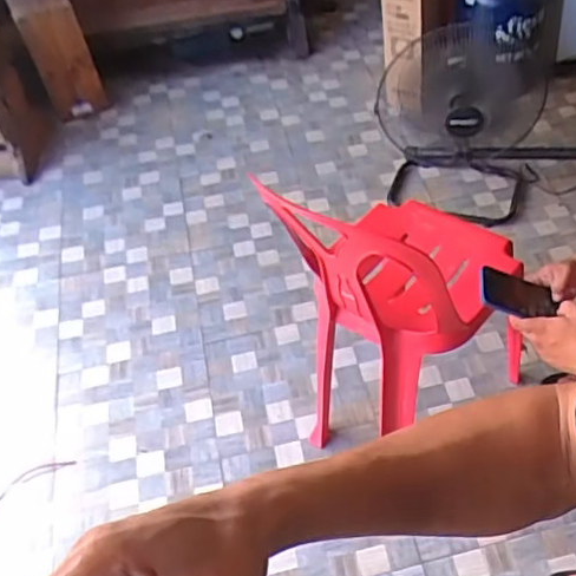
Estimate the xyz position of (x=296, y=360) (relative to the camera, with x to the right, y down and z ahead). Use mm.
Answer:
(26, 202, 1923)

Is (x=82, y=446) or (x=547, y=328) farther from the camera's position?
(x=82, y=446)

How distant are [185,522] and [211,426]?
1514 millimetres

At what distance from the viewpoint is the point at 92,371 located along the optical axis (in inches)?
78.80

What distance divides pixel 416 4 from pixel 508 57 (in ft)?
1.20

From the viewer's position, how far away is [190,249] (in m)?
2.33

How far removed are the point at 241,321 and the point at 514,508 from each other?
166.5 centimetres

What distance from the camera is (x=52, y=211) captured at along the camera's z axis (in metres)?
2.53

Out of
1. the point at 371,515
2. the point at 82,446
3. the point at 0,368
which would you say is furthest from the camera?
the point at 0,368

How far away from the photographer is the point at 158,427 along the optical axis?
5.969ft

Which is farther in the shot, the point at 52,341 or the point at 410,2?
the point at 410,2

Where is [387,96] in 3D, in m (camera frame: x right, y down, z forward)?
(0.360, -0.665, 2.554)

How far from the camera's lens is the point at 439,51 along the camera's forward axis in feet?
6.84

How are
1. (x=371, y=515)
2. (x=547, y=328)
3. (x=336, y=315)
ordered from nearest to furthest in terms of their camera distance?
1. (x=371, y=515)
2. (x=547, y=328)
3. (x=336, y=315)

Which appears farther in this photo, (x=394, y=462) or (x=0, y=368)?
(x=0, y=368)

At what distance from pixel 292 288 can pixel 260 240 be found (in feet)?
0.82

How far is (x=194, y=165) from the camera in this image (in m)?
2.66

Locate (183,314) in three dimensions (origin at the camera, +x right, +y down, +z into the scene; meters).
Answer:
(-0.297, 0.085, 2.101)

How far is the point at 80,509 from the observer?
1.67m

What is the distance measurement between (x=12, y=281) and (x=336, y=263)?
1443 millimetres

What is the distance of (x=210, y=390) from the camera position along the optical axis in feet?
6.19

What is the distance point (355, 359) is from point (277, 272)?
45.2cm

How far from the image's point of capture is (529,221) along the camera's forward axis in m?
2.15
